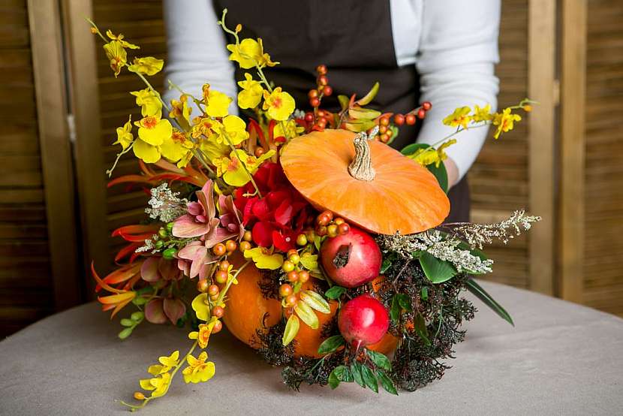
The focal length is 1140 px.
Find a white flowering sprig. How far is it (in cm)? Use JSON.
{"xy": [435, 249], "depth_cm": 129.3}
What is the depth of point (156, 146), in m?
1.32
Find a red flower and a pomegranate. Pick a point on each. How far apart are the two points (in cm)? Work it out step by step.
Red flower: at (272, 209), depth: about 132.2 cm
Pomegranate: at (351, 258), depth: about 126.1 cm
Difference across the image: about 10.5 cm
Depth difference = 132.2 - 126.1 = 6.1 cm
Total distance = sqrt(difference across the image^2 + depth difference^2) = sqrt(10.5^2 + 6.1^2) = 12.1 cm
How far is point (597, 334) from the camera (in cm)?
149.7
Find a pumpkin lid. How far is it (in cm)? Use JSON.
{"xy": [364, 182], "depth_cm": 133.5}
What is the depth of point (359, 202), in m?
1.29
